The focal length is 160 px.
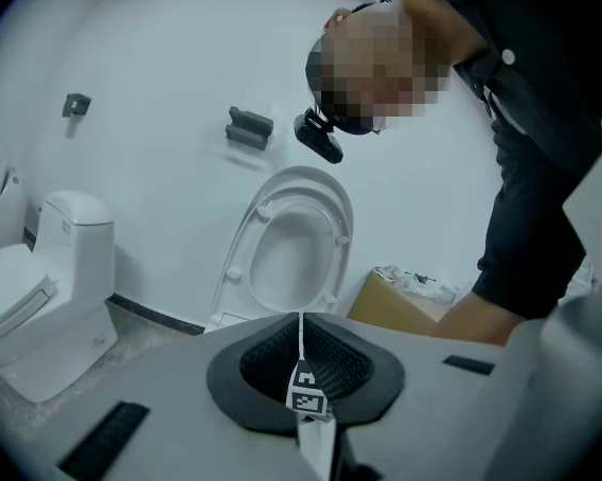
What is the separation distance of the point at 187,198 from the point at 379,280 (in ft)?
3.584

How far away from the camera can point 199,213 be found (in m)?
0.654

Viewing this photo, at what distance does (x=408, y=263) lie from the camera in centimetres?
98.4

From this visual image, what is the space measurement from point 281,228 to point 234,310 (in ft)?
0.963

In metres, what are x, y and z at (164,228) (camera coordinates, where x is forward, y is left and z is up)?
(0.631, 0.658, 0.053)

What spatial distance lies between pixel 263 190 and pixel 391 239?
2.641 feet

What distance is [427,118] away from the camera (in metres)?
0.697

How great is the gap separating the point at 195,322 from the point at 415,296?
1.287m

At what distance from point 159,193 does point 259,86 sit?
66.6cm

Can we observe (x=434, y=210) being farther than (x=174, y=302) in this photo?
Yes

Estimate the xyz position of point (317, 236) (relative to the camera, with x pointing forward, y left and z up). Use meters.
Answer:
(0.531, -0.055, 0.012)

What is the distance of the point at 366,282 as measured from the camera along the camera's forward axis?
95.4 cm

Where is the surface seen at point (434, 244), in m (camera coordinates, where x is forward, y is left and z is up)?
(0.985, -0.980, -0.036)

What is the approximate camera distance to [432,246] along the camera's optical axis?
0.988m

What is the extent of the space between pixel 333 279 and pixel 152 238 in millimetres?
863

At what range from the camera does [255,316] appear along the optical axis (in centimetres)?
45.9

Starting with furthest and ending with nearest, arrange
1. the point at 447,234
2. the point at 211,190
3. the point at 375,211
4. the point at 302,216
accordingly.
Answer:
the point at 447,234 → the point at 375,211 → the point at 211,190 → the point at 302,216

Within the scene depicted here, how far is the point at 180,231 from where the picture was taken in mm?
655

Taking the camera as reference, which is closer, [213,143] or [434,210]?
[213,143]

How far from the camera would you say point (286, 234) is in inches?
19.84

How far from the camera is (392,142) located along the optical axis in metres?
0.710

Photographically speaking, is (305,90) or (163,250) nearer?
(305,90)

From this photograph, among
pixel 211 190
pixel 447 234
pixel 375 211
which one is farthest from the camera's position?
pixel 447 234
